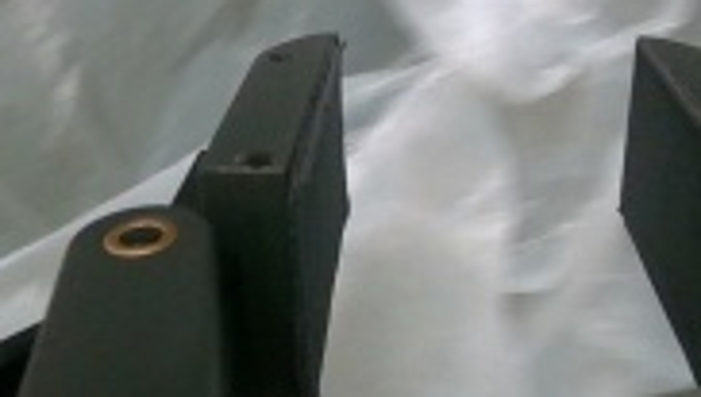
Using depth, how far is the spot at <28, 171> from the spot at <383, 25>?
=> About 14.4 cm.
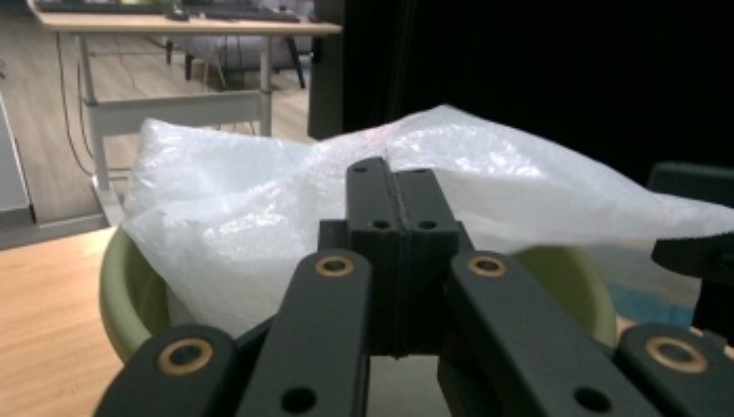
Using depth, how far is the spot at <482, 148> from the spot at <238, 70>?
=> About 310.7 cm.
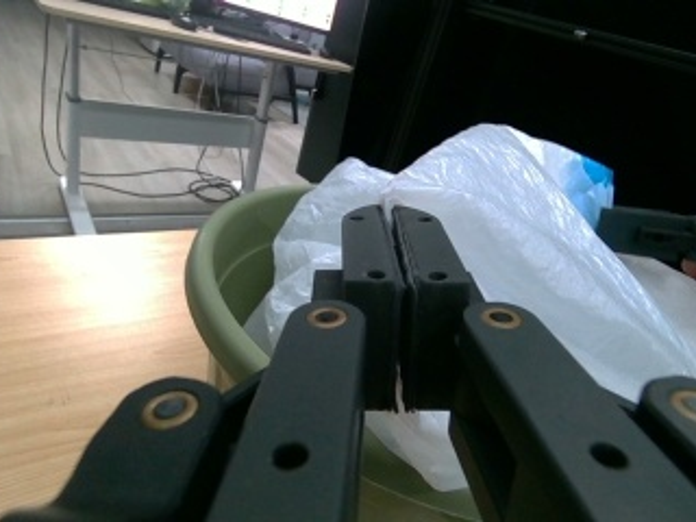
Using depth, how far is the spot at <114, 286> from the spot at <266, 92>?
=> About 171.3 cm.
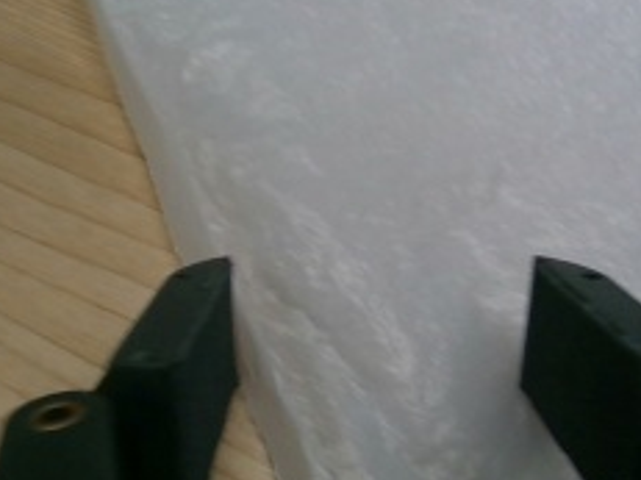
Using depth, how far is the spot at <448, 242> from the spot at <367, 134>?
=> About 3.3 cm.
